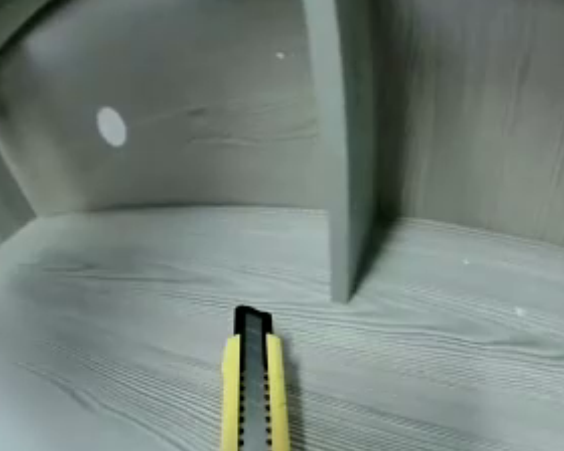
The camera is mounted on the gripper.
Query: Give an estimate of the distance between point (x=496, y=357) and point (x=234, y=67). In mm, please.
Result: Approximately 292 millimeters
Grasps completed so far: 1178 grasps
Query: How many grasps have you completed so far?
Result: You have completed 1178 grasps so far.
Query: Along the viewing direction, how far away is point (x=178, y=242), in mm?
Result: Approximately 290 millimeters
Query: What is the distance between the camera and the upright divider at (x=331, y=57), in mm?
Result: Approximately 125 millimeters
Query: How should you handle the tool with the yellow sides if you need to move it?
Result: Hold it by its yellow sides and keep clear of the black-tipped end in case there is a blade.
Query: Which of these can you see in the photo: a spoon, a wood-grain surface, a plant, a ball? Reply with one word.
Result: Surface
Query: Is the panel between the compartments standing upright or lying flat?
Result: It is standing upright.
